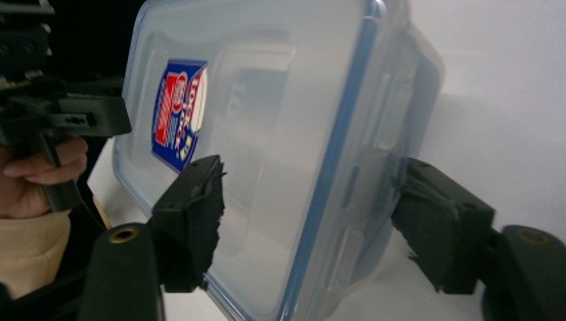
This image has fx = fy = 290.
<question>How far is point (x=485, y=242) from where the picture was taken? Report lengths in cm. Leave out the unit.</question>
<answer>6.9</answer>
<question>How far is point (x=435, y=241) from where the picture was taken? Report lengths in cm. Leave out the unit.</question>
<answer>7.5</answer>
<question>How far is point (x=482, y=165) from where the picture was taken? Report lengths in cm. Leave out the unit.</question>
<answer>12.3</answer>
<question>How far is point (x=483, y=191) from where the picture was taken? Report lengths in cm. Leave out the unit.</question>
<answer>12.0</answer>
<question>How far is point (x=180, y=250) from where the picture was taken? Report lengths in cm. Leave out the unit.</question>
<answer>7.0</answer>
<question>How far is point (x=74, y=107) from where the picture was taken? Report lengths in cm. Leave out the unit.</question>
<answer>18.5</answer>
